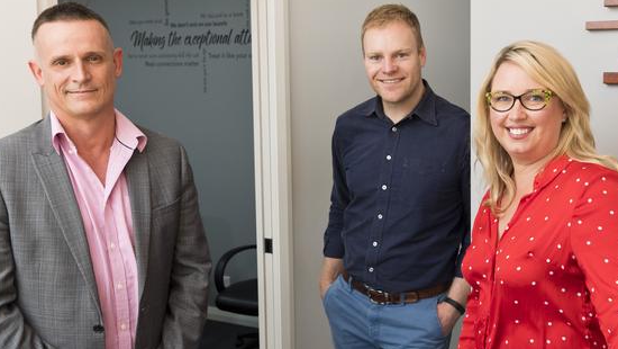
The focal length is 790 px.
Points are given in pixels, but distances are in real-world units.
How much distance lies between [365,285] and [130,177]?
3.41 ft

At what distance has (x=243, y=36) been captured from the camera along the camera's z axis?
5.48 meters

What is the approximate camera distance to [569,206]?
1.66 m

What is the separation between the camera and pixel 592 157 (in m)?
1.75

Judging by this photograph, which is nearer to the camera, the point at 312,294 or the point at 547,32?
the point at 547,32

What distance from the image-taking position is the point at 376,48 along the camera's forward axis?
2.65 metres

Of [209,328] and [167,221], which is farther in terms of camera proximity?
[209,328]

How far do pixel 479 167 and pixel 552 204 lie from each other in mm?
836

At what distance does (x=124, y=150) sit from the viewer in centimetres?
207

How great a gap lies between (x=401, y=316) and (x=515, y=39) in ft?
3.19

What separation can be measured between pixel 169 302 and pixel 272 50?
4.79 ft

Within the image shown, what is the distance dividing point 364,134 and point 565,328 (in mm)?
1303

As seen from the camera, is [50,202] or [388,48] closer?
[50,202]

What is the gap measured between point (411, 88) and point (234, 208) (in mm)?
3295

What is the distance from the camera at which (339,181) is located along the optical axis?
3.00 meters

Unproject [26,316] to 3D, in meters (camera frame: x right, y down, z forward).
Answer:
(-0.68, 0.34, 1.91)

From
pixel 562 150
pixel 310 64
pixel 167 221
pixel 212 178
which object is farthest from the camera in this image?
pixel 212 178

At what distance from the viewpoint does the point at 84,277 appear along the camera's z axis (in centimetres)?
192

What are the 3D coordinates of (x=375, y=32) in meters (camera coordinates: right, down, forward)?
(0.23, -0.48, 2.65)

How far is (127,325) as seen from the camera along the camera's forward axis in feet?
6.73

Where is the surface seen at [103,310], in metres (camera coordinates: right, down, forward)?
(-0.52, 0.34, 2.00)

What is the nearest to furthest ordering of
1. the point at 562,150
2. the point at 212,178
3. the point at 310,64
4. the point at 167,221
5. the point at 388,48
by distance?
1. the point at 562,150
2. the point at 167,221
3. the point at 388,48
4. the point at 310,64
5. the point at 212,178

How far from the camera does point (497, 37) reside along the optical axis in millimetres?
2424
